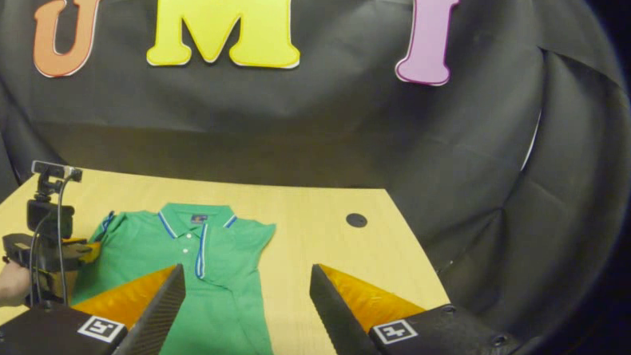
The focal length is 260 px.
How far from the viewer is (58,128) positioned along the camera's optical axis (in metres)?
0.444

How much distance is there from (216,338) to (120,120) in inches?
23.50

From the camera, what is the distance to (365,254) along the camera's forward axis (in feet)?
1.760

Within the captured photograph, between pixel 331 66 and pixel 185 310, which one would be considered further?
pixel 331 66

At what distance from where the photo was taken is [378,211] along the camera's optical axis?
68.1 cm

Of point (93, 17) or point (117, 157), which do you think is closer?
point (93, 17)

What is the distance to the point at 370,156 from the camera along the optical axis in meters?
0.675

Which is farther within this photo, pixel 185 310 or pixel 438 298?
pixel 438 298

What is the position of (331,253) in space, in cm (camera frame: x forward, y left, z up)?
(52.5, -4.0, -18.2)

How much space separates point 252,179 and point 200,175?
145mm

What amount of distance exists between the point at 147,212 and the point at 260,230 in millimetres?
269

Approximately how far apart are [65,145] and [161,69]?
0.460 metres

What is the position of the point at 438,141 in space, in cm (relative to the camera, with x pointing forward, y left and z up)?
(63.3, -34.3, 10.0)

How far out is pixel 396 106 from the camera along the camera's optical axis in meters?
0.569

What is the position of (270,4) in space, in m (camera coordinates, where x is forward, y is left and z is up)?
(0.399, 0.066, 0.395)

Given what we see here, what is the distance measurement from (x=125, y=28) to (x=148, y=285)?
61.7 cm

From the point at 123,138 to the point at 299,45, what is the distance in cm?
51.3

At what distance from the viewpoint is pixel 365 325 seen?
8.8 centimetres

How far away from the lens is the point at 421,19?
1.416 ft

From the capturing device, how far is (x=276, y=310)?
37.7 cm

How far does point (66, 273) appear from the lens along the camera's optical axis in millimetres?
278
